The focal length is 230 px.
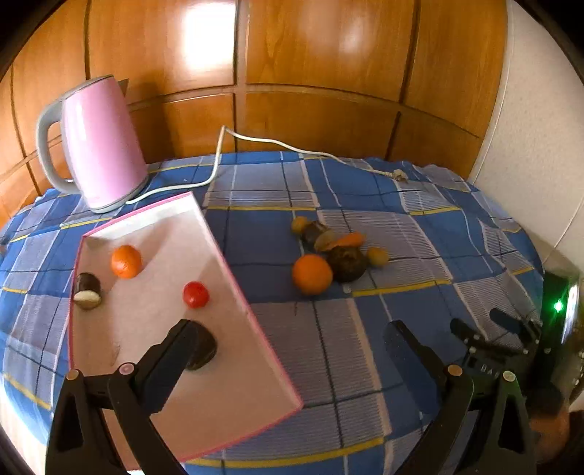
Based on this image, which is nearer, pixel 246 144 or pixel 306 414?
pixel 306 414

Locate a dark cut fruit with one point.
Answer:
(87,291)

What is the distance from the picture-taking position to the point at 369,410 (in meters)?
0.144

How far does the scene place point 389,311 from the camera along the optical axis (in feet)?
0.717

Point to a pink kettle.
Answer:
[102, 143]

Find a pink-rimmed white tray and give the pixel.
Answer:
(252,318)

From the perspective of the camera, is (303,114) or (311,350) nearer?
(311,350)

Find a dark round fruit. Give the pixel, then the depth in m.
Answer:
[203,347], 0.153 m

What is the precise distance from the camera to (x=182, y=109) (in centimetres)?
36.7

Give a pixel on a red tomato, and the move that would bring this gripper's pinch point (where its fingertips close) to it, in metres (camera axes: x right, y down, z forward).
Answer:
[196, 294], offset (-0.083, 0.001, 0.055)

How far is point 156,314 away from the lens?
187 millimetres

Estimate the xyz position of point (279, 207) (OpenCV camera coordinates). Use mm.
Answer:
(-16, -69, 325)

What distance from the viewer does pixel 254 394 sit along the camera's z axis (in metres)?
0.150

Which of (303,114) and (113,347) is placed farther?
(303,114)

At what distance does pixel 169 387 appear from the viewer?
0.227 feet

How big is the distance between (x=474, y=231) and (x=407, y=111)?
33.2cm

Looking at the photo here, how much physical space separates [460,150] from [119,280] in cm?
86.7

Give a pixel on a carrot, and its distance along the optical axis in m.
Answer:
(349, 239), 0.272 m

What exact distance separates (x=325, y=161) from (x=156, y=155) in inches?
15.36

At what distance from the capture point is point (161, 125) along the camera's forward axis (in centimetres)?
38.0

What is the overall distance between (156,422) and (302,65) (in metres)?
0.577

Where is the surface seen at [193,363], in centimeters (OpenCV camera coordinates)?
(-7.3, 8.2, 14.5)

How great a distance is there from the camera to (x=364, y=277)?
0.250 m
